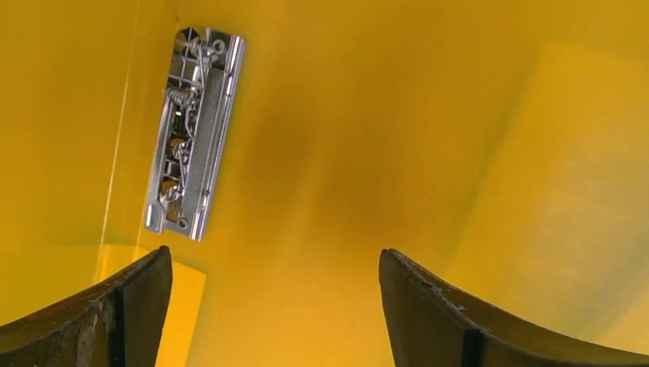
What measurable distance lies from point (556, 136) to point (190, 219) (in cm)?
16.9

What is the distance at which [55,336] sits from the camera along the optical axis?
7.1 centimetres

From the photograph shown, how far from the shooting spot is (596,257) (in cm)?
19.7

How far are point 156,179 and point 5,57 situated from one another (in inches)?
3.97

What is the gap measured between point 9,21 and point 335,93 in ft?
0.548

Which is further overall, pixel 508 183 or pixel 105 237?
pixel 105 237

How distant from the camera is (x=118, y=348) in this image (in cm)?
9.4

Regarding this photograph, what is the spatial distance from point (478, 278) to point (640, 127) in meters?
0.090

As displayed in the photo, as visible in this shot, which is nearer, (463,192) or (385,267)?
(385,267)

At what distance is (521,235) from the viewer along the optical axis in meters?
0.198

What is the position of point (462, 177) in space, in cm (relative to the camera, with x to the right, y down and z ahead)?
(6.0, -0.2, 19.6)

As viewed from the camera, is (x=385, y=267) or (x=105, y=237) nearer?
(x=385, y=267)

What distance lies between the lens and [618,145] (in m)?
0.187

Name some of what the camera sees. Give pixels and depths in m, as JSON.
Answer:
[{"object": "clip", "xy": [191, 136], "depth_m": 0.199}]

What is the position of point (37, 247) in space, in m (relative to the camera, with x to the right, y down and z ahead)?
(-0.162, 0.036, 0.227)

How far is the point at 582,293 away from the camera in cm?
20.1

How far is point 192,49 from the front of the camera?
0.193 m

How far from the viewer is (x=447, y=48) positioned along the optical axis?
0.611ft
